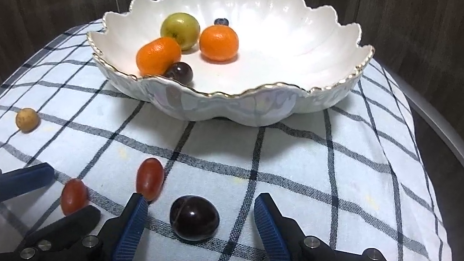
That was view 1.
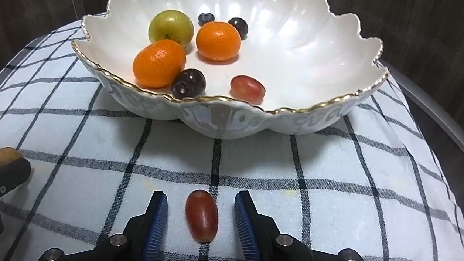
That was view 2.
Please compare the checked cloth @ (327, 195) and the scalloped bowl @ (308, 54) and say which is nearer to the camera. The checked cloth.
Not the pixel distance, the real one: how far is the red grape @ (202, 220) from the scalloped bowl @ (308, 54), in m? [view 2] 0.218 metres.
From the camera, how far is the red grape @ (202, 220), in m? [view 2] 0.116 metres.
